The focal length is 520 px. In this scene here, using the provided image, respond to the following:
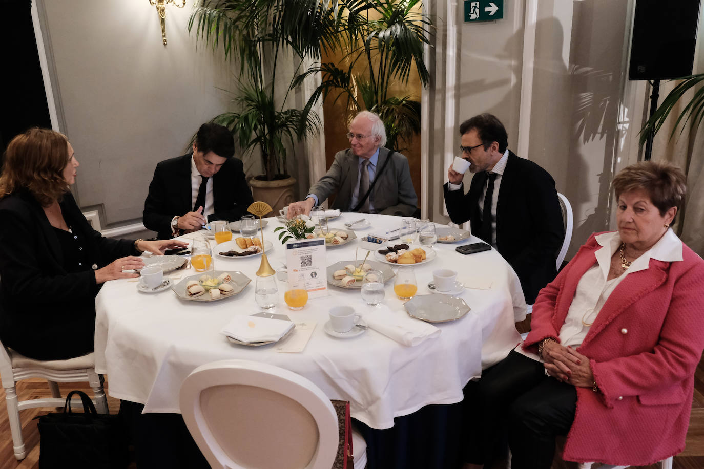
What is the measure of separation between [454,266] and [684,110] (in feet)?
6.26

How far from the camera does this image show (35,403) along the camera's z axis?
2152mm

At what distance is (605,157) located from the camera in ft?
13.1

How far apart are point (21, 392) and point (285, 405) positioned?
2.32 metres

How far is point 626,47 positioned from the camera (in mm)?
3744

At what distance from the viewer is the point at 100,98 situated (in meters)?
3.97

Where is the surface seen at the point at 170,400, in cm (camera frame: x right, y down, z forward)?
(-55, 50, 158)

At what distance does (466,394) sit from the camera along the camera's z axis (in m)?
1.88

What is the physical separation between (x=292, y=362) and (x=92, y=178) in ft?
10.7

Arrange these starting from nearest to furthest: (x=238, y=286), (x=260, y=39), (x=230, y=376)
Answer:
(x=230, y=376) < (x=238, y=286) < (x=260, y=39)

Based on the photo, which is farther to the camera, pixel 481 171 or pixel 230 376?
pixel 481 171

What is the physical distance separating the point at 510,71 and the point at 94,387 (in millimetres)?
3385

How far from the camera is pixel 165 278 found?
6.74 feet

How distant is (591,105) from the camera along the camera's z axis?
3891 mm

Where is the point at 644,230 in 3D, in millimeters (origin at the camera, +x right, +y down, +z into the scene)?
(908, -13, 1624)

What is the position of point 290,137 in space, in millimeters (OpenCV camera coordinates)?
(-599, -938, 5086)

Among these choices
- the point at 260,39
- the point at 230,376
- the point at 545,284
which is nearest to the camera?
the point at 230,376

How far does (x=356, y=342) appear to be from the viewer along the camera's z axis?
4.99 feet

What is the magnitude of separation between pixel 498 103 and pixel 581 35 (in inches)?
28.5

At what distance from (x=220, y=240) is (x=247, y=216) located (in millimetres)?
177

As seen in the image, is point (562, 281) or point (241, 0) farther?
point (241, 0)

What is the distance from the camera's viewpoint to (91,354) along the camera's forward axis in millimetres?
2045

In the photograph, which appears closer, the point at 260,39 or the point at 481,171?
the point at 481,171
